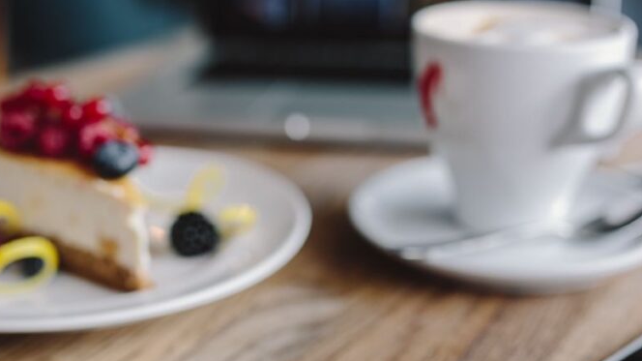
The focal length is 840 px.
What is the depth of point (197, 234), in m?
0.542
